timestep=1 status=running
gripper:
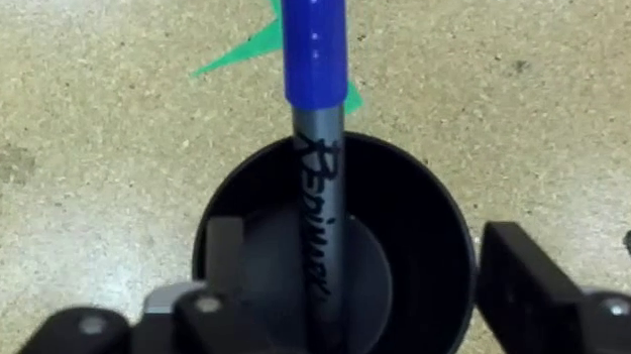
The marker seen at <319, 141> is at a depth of 18 centimeters.
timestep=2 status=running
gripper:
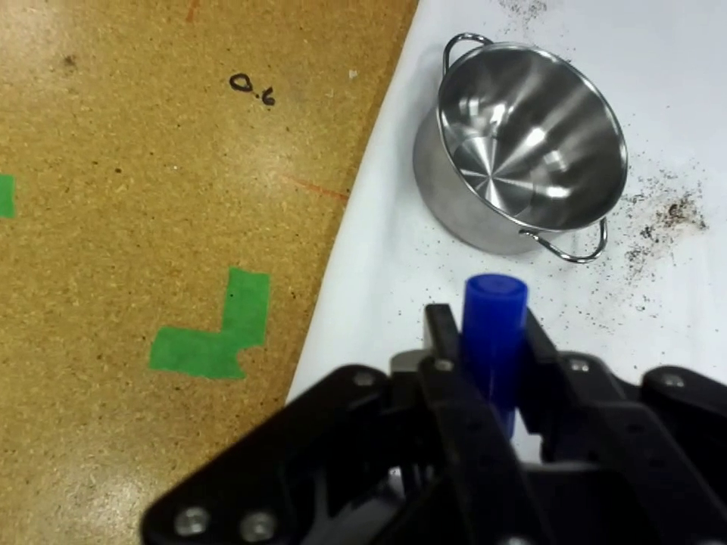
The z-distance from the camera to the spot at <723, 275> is 38 centimeters.
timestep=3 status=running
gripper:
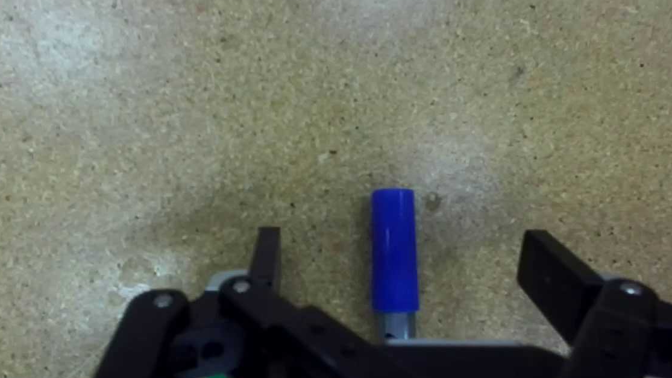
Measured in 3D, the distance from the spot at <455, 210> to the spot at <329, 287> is 6 centimeters.
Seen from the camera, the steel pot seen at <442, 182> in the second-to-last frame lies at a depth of 31 centimeters.
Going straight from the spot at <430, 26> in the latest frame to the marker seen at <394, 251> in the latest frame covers 10 centimeters.
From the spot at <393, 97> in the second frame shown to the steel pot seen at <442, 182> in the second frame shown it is 8 centimeters.
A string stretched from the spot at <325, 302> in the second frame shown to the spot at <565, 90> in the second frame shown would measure 20 centimeters.
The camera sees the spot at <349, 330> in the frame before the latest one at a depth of 29 centimeters.
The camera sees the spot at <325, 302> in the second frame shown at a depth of 30 centimeters.
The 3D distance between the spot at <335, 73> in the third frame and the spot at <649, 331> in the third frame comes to 14 centimeters.
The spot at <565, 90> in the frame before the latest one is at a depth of 34 centimeters.
